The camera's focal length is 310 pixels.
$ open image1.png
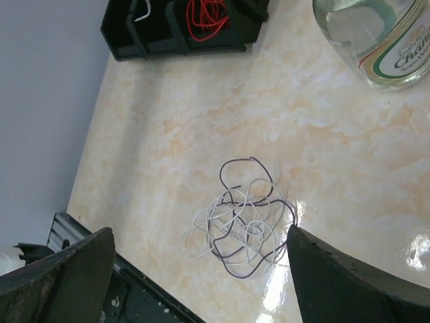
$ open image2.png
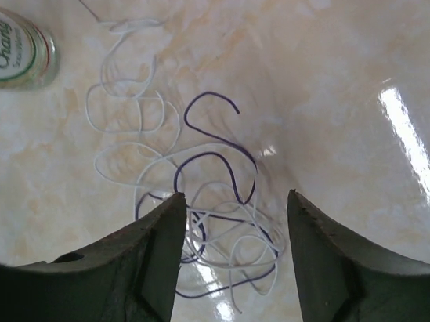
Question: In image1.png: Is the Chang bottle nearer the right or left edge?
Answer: right

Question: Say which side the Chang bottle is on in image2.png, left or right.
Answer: left

